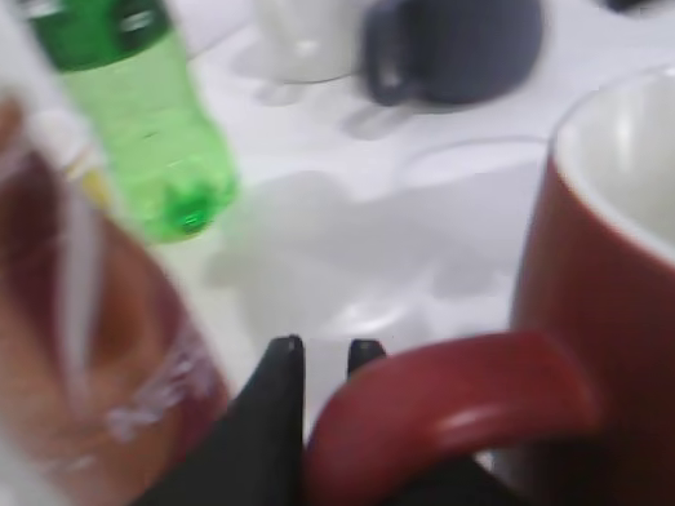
The distance between the lens and the dark grey mug near (452, 9) is 30.4 centimetres.
The distance between the lens and point (67, 287) is 13.5 centimetres.
The distance between the lens and point (298, 123) is 37.0 centimetres.
The distance between the lens and point (422, 103) is 35.5 centimetres.
